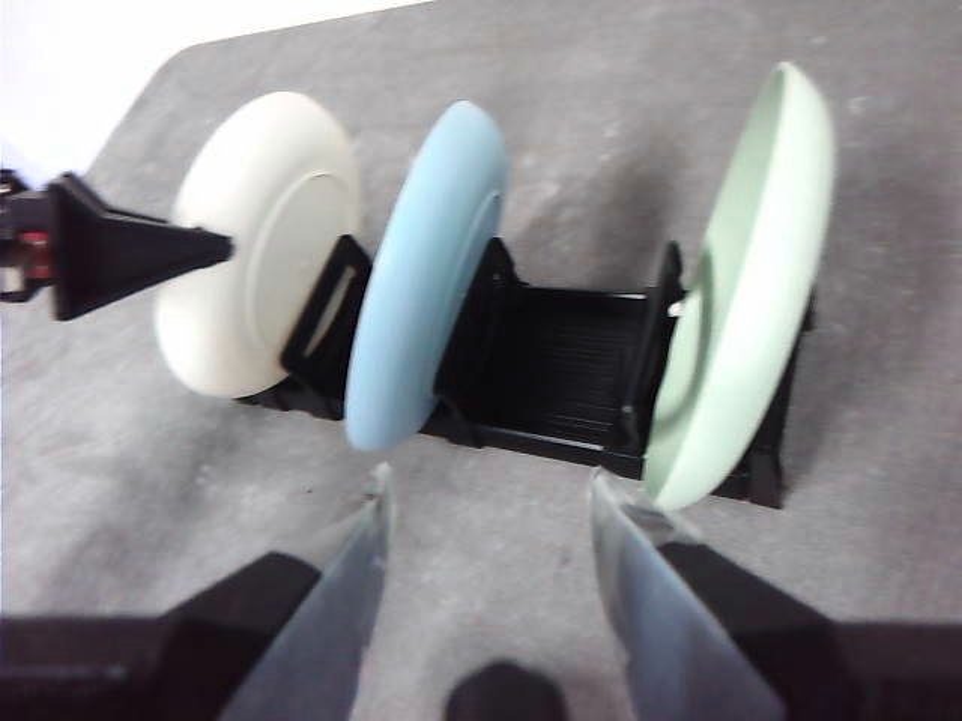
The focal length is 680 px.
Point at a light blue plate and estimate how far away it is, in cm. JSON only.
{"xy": [445, 217], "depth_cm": 29.8}
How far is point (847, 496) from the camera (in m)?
0.34
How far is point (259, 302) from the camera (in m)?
0.40
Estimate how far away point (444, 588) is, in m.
0.40
